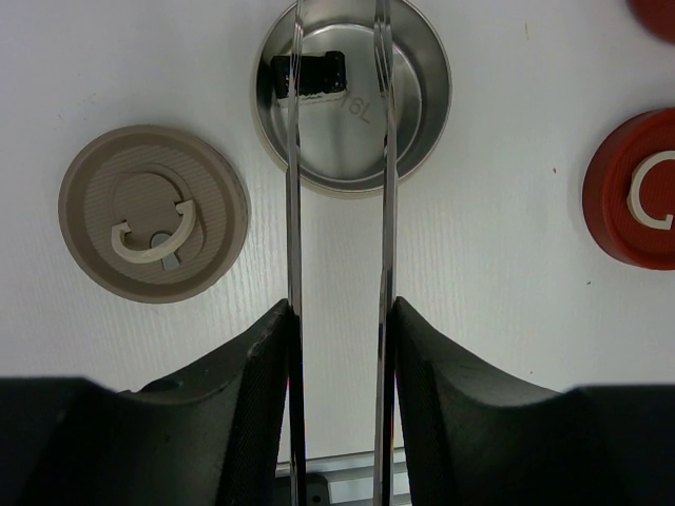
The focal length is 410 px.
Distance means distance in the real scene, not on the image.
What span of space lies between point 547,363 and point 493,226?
0.122 m

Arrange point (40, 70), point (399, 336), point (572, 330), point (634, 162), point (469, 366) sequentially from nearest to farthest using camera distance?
point (469, 366)
point (399, 336)
point (40, 70)
point (634, 162)
point (572, 330)

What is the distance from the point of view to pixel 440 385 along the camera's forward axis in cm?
7.5

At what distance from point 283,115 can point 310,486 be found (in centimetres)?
27.7

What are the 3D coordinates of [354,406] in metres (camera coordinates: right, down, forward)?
(0.009, 0.118, 0.320)

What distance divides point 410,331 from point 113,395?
7.9 cm

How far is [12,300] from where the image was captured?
283 millimetres

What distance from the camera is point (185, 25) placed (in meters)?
0.260

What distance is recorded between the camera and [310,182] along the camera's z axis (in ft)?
0.858

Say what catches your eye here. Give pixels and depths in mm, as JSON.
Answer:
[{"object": "silver tin", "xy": [421, 100], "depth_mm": 272}]

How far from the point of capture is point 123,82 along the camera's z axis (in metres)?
0.263

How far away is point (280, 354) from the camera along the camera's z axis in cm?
11.2

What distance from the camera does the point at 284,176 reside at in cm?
28.1

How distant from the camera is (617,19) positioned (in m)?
0.281

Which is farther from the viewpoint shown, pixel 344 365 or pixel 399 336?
pixel 344 365

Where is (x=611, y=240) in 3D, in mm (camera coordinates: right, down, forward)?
(192, -10, 294)

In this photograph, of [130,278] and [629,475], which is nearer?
[629,475]

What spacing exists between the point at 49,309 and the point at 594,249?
0.400m
